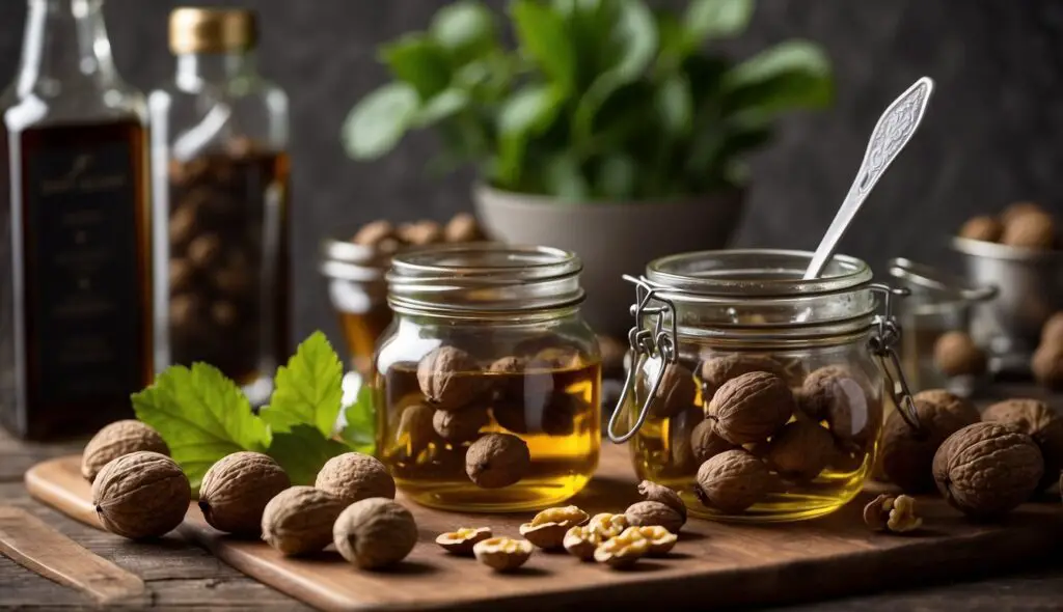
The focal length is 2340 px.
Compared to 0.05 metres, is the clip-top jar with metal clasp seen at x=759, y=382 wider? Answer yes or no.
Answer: yes
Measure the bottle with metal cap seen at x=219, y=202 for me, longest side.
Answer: Estimated 0.208 metres.
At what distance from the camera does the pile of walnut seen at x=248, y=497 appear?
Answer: Looks like 0.937 metres.
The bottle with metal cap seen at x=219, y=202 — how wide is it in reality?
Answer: Somewhere near 0.069 metres.
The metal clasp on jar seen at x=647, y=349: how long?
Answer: About 0.064 metres.
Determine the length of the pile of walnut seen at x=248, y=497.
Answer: It comes to about 0.135 metres.
